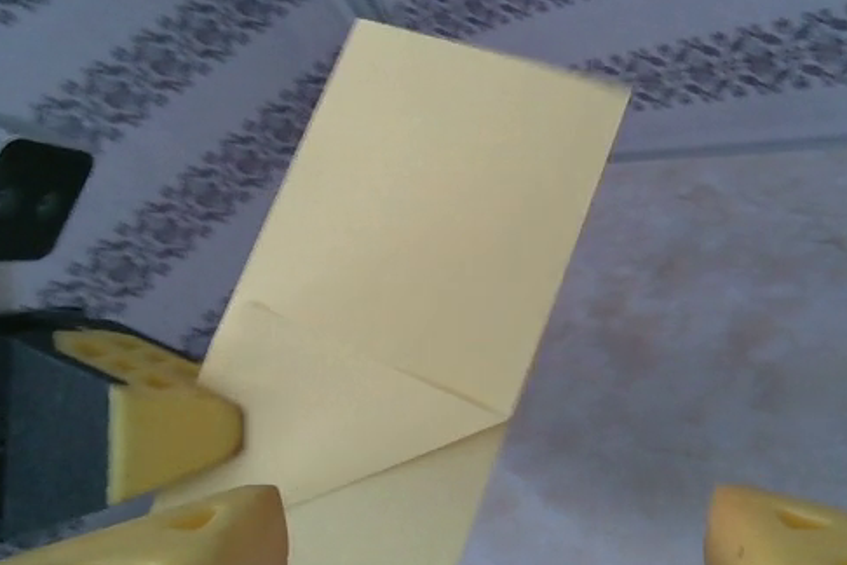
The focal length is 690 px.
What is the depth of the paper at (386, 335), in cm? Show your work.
Actual size: about 9.7 cm
Edge pixels: (240, 281), (521, 385)
Apparent size = sqrt((521 - 240)^2 + (385 - 281)^2) = 300 px
Distance = focal length * actual size / apparent size = 690 * 9.7 / 300 = 22.3 cm
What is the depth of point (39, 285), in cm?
66.1
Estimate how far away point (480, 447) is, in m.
0.21
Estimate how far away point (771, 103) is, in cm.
63.2
